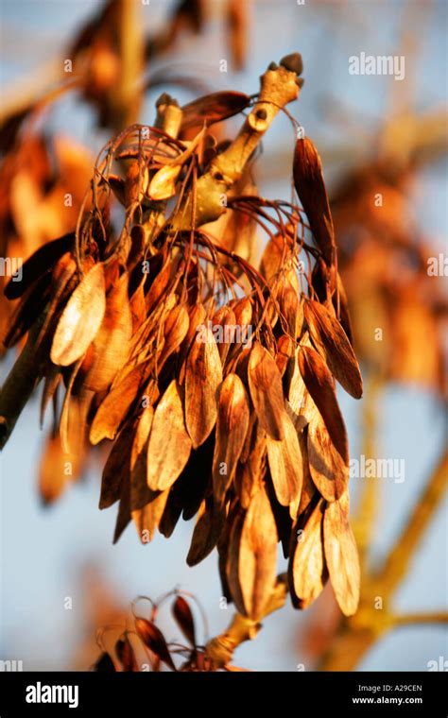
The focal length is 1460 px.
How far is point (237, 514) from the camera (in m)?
0.414
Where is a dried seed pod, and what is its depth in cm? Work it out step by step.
Position in the image: (254, 558)
Opposite edges: (249, 616), (262, 487)
Size in pixels = √((262 − 249)² + (616 − 487)²) = 130 px
Real size ≈ 3.6 cm
Depth = focal length × real size / size in pixels = 1460 × 3.6 / 130 = 40.4 cm
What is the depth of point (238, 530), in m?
0.411
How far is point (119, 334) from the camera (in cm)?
42.2
